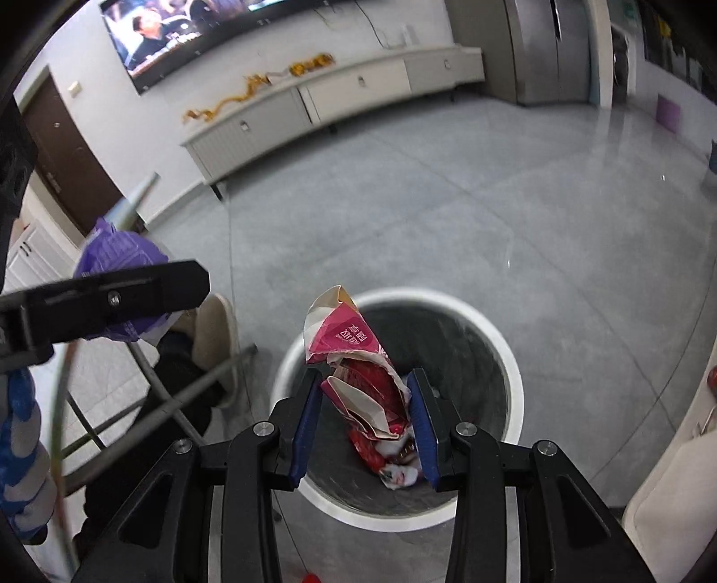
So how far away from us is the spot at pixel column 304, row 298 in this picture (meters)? Roughly 0.697 m.
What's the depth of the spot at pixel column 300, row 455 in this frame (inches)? Depth: 2.7 in.
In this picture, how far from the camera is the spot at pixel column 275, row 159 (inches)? Somewhere near 52.8 in.
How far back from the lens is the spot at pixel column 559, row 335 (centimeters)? It's roughly 46.5 cm from the lens.
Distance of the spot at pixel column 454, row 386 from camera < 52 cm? yes
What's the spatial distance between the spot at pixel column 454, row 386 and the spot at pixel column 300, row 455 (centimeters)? approx 30.7 cm
